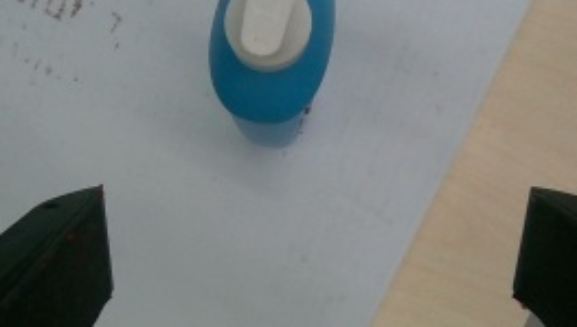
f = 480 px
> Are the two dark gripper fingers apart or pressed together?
The two fingers are wide apart.
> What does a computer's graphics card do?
It processes images and video so they can be shown on a screen.
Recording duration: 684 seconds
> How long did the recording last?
684 seconds
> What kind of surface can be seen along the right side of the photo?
It is a light surface that looks like wood.
> camera distance: the bottle at (x=273, y=42) less than the spot at pixel (x=512, y=31)? Yes or no?
Yes.
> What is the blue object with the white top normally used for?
It is normally used for holding and dispensing a liquid.
